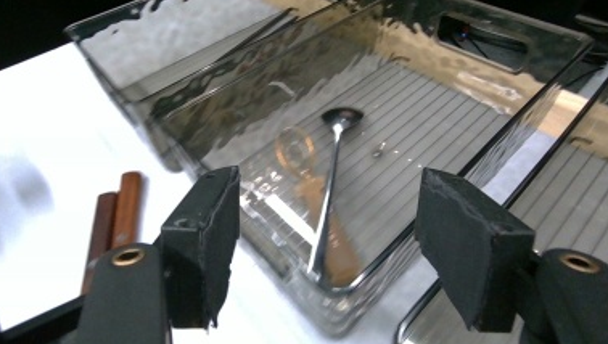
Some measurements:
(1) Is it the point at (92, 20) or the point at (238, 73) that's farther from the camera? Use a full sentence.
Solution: Checking the point at (92, 20) against the point at (238, 73), the farther from the camera turns out to be the point at (92, 20).
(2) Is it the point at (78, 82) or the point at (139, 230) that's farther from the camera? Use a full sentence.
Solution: Checking the point at (78, 82) against the point at (139, 230), the farther from the camera turns out to be the point at (78, 82).
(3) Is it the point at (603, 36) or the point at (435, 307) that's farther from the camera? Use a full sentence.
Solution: Checking the point at (603, 36) against the point at (435, 307), the farther from the camera turns out to be the point at (603, 36).
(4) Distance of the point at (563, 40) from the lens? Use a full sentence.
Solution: The photo places the point at (563, 40) at a depth of 25.6 cm.
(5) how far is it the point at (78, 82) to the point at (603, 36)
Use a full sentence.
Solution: The direct distance between the point at (78, 82) and the point at (603, 36) works out to 198.1 cm.
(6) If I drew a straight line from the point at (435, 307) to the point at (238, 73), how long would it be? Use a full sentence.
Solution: The real-world distance between the point at (435, 307) and the point at (238, 73) is approximately 20.9 cm.
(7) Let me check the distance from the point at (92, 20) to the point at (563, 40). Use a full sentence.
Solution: The point at (92, 20) and the point at (563, 40) are 39.0 cm apart.
